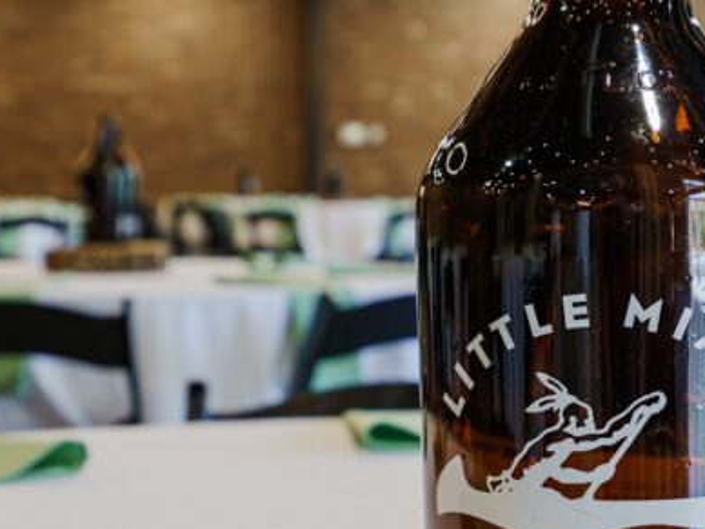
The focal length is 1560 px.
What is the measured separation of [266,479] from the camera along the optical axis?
1225 mm

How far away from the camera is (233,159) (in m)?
16.6

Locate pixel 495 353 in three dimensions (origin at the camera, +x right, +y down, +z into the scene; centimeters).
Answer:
(5, 3, 55)

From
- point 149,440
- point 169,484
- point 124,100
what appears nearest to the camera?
point 169,484

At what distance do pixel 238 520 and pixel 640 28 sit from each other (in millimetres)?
583

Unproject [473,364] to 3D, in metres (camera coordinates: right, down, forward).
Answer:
(0.04, 0.04, 0.56)

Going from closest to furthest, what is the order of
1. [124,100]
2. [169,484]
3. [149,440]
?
[169,484] → [149,440] → [124,100]

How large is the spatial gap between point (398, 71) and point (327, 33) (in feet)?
2.76

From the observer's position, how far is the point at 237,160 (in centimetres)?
1658

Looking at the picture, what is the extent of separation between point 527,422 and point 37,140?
1667 centimetres

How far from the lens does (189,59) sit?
54.1 ft

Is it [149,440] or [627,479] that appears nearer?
[627,479]

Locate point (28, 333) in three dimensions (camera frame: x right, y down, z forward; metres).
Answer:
(-0.47, 0.10, 2.31)

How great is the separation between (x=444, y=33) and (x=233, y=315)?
13165 mm

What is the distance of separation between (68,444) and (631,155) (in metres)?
0.79

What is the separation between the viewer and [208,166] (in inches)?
653

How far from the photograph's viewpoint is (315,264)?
4320mm

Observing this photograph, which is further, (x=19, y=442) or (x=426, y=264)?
(x=19, y=442)

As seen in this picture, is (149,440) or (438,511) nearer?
(438,511)

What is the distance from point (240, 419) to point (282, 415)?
6cm

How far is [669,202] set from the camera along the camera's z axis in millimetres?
535

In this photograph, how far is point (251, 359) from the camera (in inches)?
130

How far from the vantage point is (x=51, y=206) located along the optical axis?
10430mm
